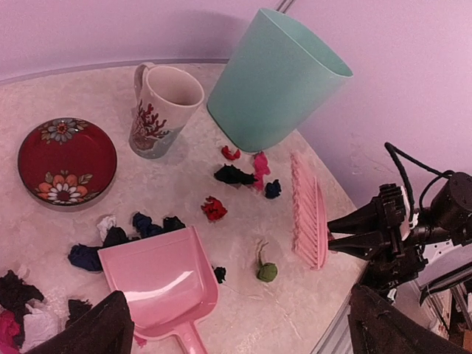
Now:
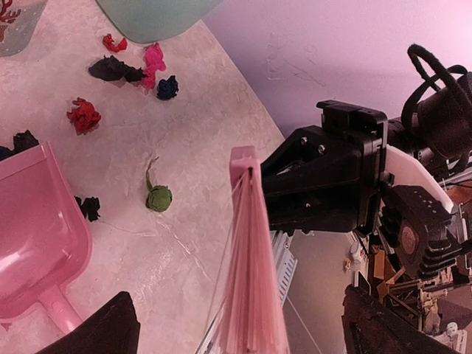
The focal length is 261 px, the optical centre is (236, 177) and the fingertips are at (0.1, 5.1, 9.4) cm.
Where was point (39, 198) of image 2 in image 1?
[185, 261]
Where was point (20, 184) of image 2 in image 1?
[174, 250]
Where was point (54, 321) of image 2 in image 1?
[182, 347]
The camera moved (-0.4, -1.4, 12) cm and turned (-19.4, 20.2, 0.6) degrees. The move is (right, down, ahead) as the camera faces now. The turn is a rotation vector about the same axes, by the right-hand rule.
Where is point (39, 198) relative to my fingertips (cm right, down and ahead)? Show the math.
In image 1: (185, 261)
Lens distortion: too large to triangulate
Depth ≈ 19.7 cm
Right of the camera ≈ -18.6 cm
Down from the camera ≈ 1.9 cm
Offset = (right, down, depth) − fingertips = (-18.6, 1.9, 19.7) − (0.1, 5.1, 9.4) = (-18.7, -3.2, 10.3) cm
Between the fingers? no
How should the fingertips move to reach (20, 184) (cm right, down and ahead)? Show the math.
In image 1: (174, 250)
Lens distortion: too large to triangulate
Depth ≈ 18.1 cm
Right of the camera ≈ -19.8 cm
Down from the camera ≈ 0.6 cm
Offset = (right, down, depth) − fingertips = (-19.8, 0.6, 18.1) − (0.1, 5.1, 9.4) = (-19.9, -4.5, 8.7) cm
Between the fingers? no
